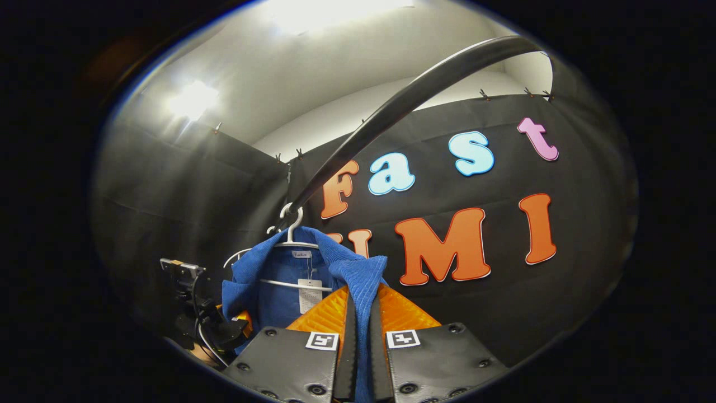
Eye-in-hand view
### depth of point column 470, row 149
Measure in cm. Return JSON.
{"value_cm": 61.8}

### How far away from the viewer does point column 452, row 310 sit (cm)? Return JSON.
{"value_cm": 50.6}

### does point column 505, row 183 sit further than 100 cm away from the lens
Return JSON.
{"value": false}

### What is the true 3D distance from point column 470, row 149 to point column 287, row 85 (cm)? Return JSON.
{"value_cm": 197.6}

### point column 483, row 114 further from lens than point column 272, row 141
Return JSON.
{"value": false}

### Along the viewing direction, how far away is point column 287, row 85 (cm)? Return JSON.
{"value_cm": 146.3}

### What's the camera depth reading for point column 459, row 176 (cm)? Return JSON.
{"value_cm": 62.1}

